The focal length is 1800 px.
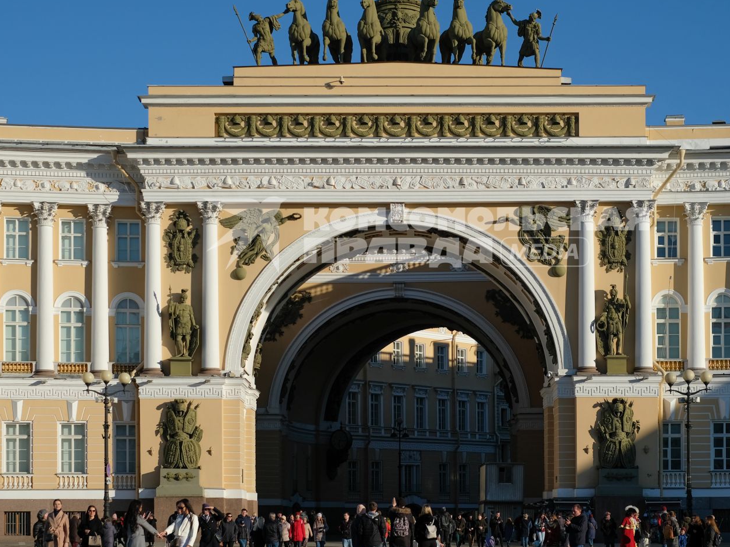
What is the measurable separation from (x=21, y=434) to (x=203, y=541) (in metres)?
22.4

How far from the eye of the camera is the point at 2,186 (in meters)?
59.3

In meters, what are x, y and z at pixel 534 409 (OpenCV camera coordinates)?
(6.63, 5.31, 70.13)

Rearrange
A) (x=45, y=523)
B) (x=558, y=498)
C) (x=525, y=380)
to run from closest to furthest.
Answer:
1. (x=45, y=523)
2. (x=558, y=498)
3. (x=525, y=380)

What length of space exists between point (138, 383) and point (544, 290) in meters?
13.6

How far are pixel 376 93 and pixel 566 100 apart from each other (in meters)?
6.26

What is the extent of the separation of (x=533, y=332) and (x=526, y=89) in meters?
8.75

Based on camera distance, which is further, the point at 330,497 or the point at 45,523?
the point at 330,497

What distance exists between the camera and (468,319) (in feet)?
230

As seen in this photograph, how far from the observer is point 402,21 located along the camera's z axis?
62.4 m

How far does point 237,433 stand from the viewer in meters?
59.1

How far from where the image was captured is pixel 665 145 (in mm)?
58134

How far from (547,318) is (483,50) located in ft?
30.8

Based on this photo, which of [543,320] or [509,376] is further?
[509,376]

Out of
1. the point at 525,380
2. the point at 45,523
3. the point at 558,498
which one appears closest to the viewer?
the point at 45,523

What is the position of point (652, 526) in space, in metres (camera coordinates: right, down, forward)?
(9.26, 8.15, 57.84)

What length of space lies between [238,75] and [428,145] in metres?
6.90

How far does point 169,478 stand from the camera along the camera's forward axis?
5745cm

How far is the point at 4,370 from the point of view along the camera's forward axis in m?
59.4

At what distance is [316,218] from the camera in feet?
194

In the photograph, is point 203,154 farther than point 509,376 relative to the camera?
No

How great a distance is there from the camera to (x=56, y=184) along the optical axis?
5957 cm

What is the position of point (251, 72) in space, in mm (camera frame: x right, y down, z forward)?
(-3789, -6714, 59938)
